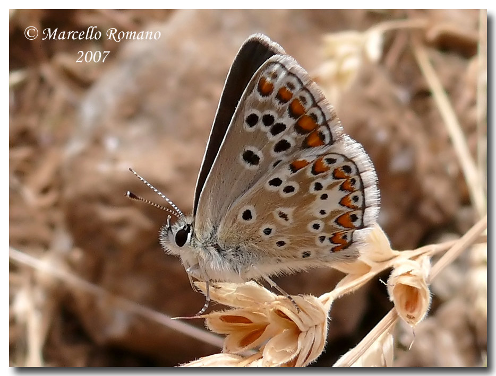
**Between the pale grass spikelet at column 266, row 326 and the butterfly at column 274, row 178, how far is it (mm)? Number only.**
11

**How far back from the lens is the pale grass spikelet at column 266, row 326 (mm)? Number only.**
50

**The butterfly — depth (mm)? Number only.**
55

